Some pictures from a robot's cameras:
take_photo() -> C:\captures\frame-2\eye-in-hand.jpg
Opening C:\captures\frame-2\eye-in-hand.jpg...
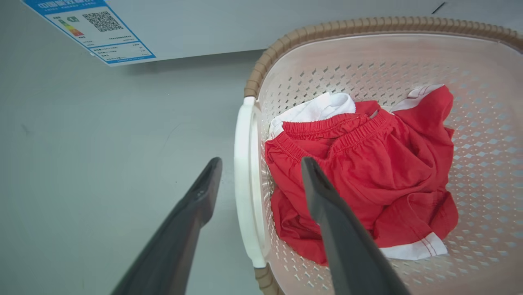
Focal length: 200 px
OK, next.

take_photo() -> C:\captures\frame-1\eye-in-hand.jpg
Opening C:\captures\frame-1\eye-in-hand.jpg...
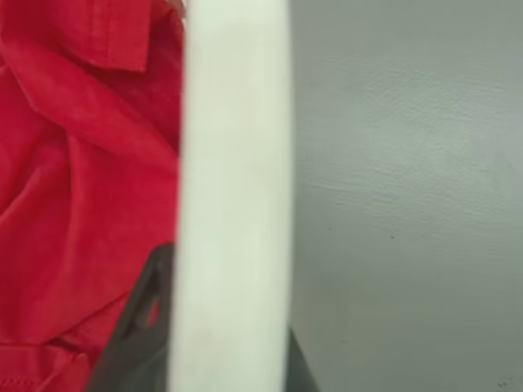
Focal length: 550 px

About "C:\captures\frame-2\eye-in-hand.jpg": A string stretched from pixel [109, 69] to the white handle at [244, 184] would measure 34 cm.
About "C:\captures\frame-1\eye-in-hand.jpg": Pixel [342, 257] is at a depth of 33 cm.
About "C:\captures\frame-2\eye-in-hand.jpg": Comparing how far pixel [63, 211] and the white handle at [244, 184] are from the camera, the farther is pixel [63, 211].
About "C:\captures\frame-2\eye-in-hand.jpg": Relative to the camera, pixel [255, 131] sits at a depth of 13 cm.
